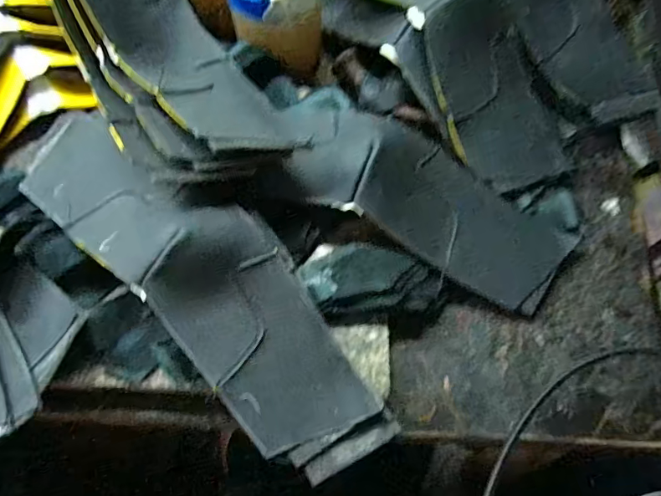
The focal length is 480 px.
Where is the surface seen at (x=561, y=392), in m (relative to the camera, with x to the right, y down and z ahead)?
(0.156, 0.101, 0.337)

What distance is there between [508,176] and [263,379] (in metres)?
0.246

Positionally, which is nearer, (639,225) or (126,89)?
(126,89)

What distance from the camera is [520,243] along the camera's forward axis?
1.225 ft

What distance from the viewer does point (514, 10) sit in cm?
42.7

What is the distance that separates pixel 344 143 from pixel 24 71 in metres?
0.259

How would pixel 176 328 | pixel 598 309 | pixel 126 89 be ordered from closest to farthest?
pixel 176 328 < pixel 126 89 < pixel 598 309

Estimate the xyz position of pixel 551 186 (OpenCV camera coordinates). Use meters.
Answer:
(0.172, -0.045, 0.400)

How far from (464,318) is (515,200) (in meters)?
0.104

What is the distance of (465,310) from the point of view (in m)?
0.362

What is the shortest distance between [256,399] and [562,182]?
0.960 ft

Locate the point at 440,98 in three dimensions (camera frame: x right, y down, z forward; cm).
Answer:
(8.4, -11.4, 39.3)

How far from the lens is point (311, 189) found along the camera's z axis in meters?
0.346

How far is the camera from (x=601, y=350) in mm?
355

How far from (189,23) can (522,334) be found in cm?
35.2

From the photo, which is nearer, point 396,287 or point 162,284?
point 162,284

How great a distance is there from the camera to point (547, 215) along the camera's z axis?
39.0 centimetres

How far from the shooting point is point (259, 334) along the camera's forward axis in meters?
0.303

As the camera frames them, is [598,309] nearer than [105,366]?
No

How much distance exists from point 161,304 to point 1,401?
123 millimetres

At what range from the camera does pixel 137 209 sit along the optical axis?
12.77 inches

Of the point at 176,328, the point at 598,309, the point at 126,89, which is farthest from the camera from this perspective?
the point at 598,309

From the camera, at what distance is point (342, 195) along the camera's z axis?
1.115ft
